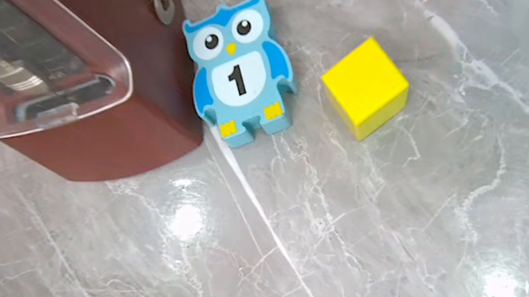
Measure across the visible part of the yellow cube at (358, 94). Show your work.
True size ≈ 3.2 cm
Edge pixels: (338, 111), (395, 66)
Apparent size = √((395 − 338)² + (111 − 66)²) = 73 px
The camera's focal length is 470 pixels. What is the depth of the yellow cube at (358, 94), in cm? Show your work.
Distance from the camera = focal length × true size ÷ apparent size = 470 × 3.2 ÷ 73 = 20.6 cm
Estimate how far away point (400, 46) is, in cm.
24.5
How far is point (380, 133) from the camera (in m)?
0.243
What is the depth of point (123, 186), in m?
0.277
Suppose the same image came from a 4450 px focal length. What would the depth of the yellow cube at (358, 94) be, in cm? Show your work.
Distance from the camera = focal length × true size ÷ apparent size = 4450 × 3.2 ÷ 73 = 195.1 cm
